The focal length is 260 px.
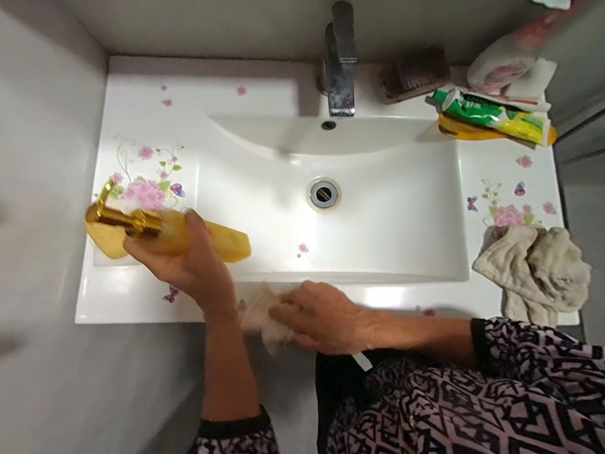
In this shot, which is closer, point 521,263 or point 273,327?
point 273,327

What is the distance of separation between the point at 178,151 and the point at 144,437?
65.9 centimetres

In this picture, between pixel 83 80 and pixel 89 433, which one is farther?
pixel 89 433

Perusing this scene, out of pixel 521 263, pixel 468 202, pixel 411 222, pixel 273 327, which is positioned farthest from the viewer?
pixel 411 222

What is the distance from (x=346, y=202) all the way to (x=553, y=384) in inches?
16.52

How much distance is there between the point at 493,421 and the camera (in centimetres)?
21.4

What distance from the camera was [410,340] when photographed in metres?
0.332

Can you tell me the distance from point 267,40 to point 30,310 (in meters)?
0.533

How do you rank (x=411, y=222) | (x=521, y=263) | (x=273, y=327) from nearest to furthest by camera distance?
(x=273, y=327)
(x=521, y=263)
(x=411, y=222)

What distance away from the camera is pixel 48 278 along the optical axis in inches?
15.17

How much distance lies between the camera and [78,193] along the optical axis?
421 mm

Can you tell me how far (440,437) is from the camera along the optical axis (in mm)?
210

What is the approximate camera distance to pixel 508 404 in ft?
0.735

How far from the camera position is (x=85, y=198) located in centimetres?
43.2

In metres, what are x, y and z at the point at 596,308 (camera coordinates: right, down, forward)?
(1.411, 0.391, 1.256)

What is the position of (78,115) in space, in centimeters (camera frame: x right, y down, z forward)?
(-35.5, -17.7, 41.6)

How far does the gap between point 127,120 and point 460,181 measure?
0.601 m

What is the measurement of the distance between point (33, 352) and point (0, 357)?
1.67 inches

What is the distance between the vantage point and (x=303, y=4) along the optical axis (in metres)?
0.378

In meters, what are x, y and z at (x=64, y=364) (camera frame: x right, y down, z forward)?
(-0.371, 0.214, 0.408)

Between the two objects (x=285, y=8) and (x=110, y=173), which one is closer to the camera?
(x=285, y=8)

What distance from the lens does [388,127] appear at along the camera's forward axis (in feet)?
1.668

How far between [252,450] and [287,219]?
385 millimetres
